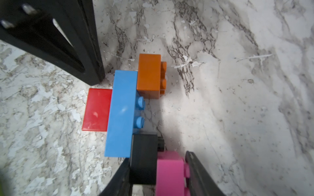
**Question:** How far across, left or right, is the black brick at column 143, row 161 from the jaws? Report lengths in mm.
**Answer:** It's 10 millimeters left.

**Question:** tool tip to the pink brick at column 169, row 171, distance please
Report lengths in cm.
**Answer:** The pink brick at column 169, row 171 is 2.3 centimeters away.

